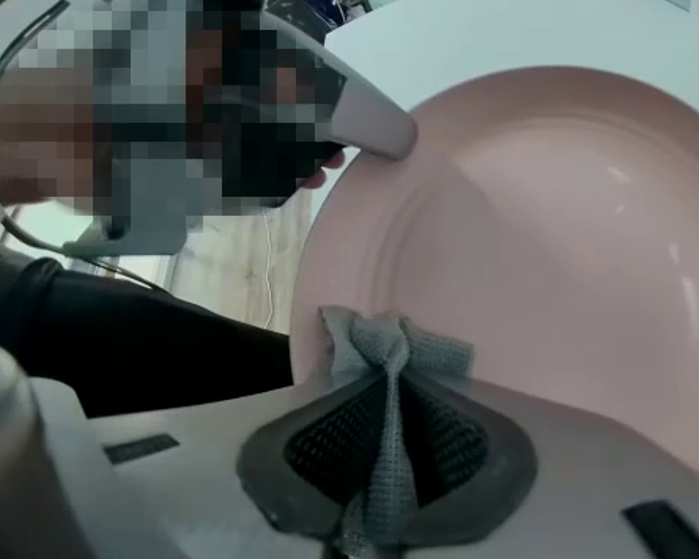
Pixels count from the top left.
Input: What's the depth to the plate at (x=588, y=249)?
Output: Looking through the camera, the plate at (x=588, y=249) is about 8 cm away.
Input: Find the grey cloth. Give the pixel, then the depth in centimetres.
Output: (x=392, y=350), 11 cm
